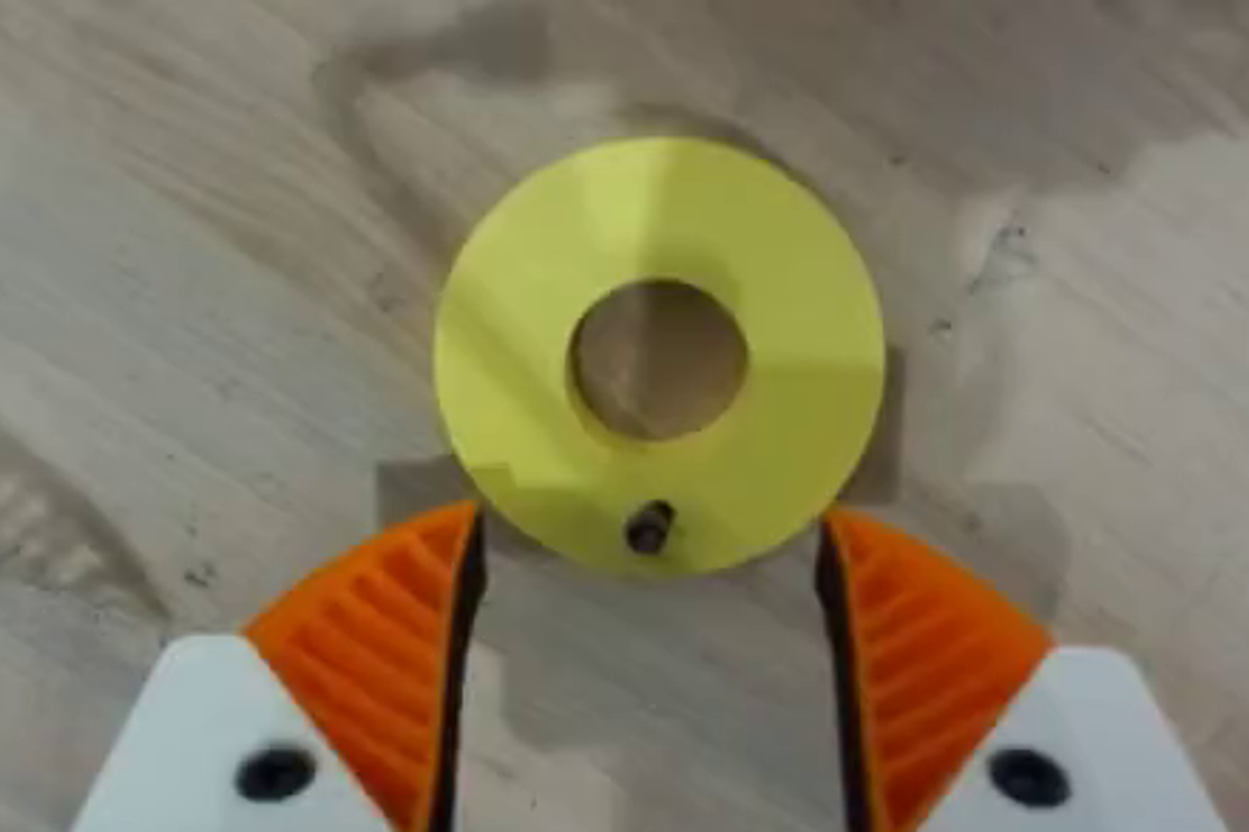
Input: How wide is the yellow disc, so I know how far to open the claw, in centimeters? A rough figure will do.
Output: Approx. 9 cm
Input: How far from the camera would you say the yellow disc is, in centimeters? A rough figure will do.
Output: Approx. 20 cm
